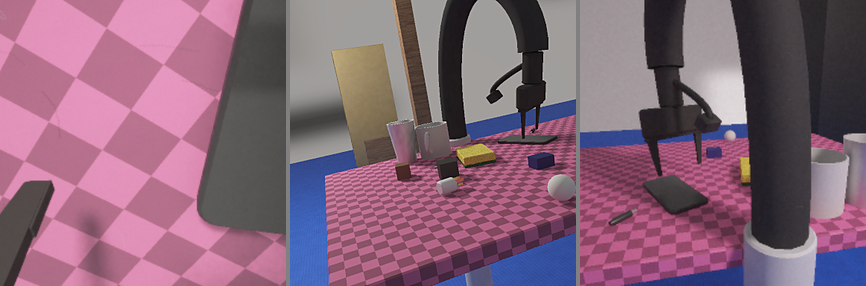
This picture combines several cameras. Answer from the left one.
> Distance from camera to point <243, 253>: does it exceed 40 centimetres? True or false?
false
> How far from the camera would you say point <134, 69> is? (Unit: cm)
around 13.5 centimetres
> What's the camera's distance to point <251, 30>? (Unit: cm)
around 11.3 centimetres
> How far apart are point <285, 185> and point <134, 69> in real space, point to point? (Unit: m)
around 0.068 metres
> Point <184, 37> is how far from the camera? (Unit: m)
around 0.126 metres
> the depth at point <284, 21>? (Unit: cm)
around 11.0 centimetres
